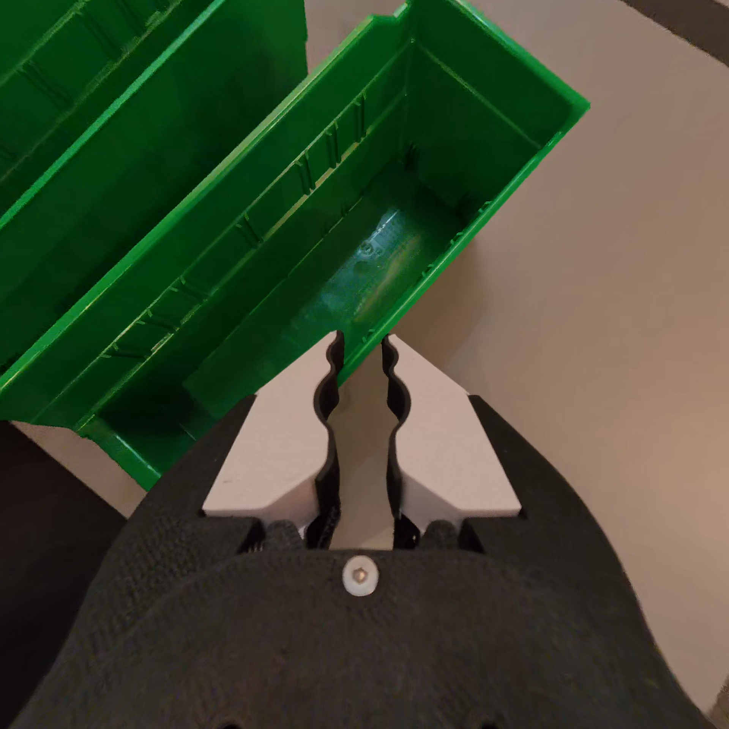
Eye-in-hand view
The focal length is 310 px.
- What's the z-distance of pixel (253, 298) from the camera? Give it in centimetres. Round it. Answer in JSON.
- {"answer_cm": 22}
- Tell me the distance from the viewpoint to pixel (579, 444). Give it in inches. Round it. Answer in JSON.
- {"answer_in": 9}
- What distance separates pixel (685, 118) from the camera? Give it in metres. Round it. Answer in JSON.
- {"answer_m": 0.25}
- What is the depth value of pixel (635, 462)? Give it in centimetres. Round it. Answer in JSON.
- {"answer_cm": 22}
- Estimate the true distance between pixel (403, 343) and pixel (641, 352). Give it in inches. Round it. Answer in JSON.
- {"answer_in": 9}
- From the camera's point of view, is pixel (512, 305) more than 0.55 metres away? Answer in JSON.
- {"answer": false}
